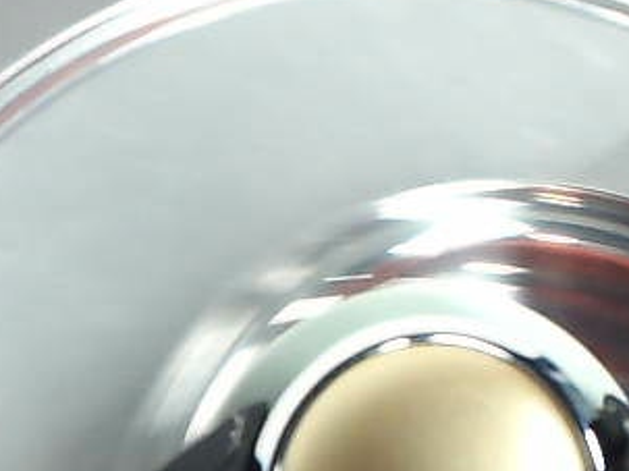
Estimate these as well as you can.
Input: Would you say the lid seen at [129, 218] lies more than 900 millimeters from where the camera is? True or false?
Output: false
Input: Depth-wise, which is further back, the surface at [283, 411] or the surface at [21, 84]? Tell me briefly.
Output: The surface at [21, 84], I'd say.
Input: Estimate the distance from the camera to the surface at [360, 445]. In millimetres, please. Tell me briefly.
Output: I'd estimate 107 millimeters.
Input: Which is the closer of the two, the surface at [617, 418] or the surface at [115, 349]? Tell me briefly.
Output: Pretty sure it's the surface at [617, 418].
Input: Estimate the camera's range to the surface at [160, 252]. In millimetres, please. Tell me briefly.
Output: It's about 504 millimeters away.
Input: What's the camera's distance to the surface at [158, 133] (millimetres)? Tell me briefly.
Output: Close to 557 millimeters.
